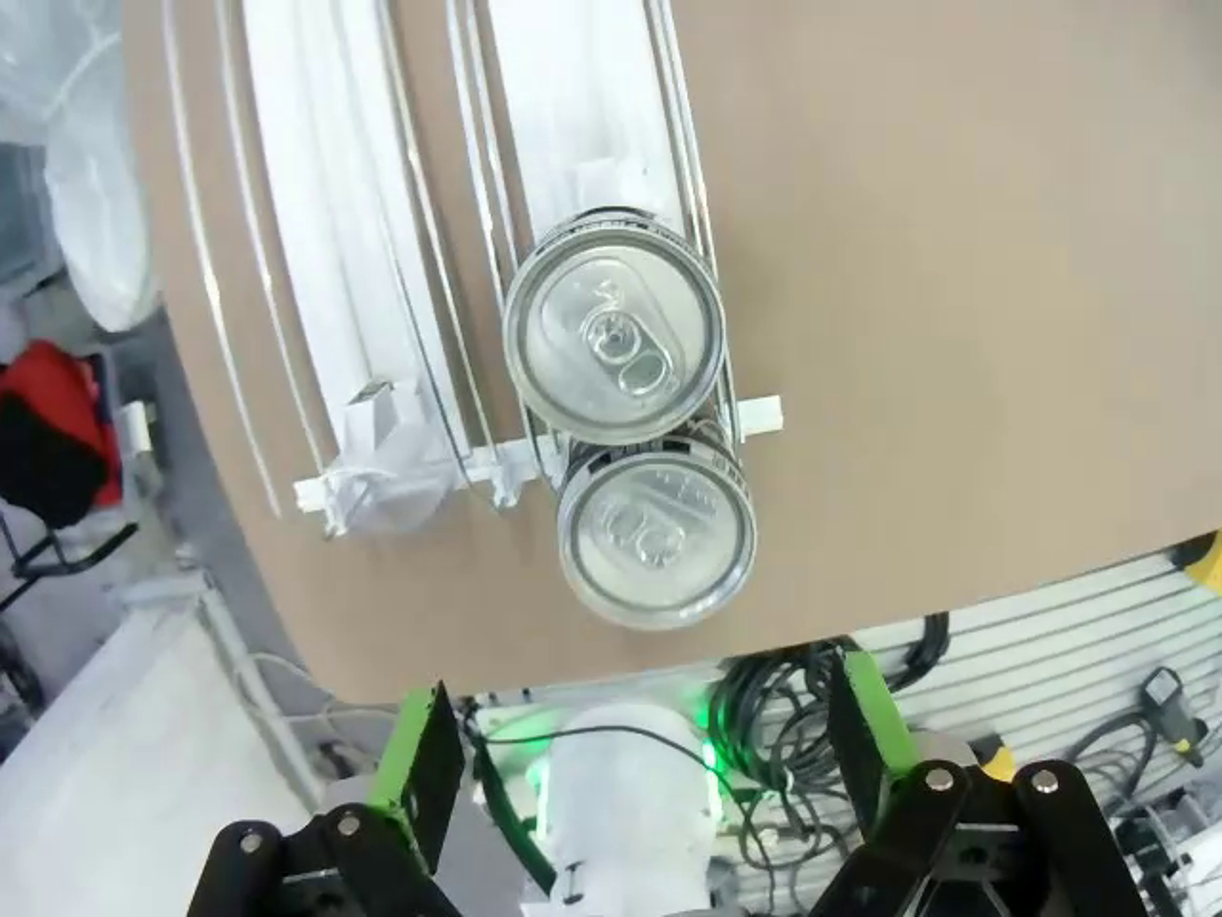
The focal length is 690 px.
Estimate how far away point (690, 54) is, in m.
0.264
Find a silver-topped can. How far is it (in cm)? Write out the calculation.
Position in the image: (613, 316)
Opposite edges: (534, 410), (693, 250)
Apparent size = √((693 − 534)² + (410 − 250)²) = 226 px
Real size ≈ 5.5 cm
Depth = focal length × real size / apparent size = 690 × 5.5 / 226 = 16.8 cm
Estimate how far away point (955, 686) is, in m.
0.564
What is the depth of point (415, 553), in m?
0.356
